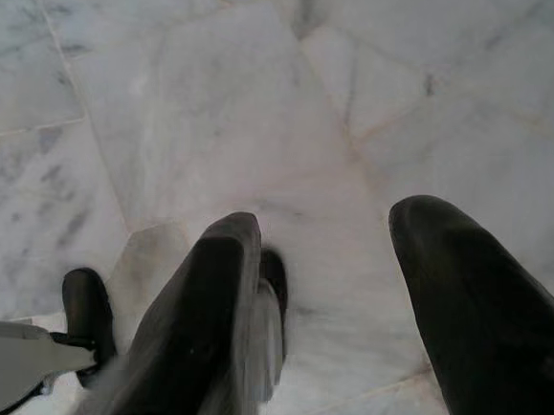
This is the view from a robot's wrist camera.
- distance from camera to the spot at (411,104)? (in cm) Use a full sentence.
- The depth of the spot at (411,104) is 64.7 cm.
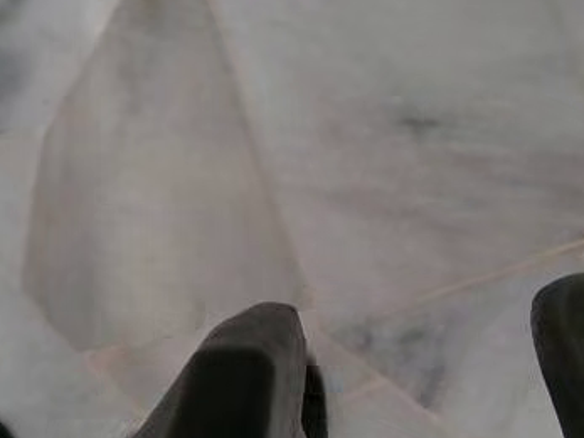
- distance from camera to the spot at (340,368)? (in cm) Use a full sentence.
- The depth of the spot at (340,368) is 62.9 cm.
